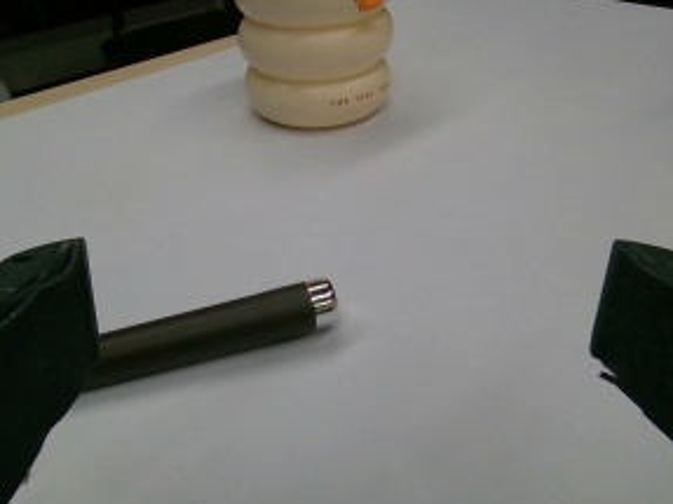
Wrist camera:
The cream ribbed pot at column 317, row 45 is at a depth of 303 millimeters.
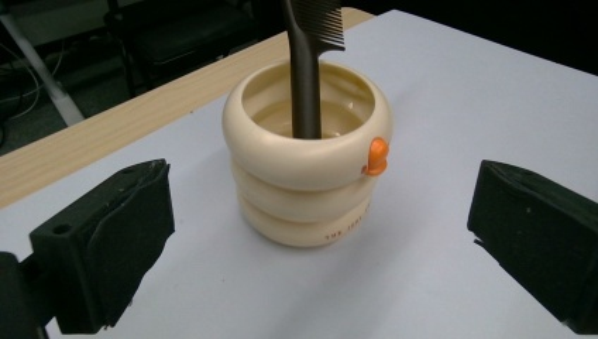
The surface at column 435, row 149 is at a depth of 292 millimeters.
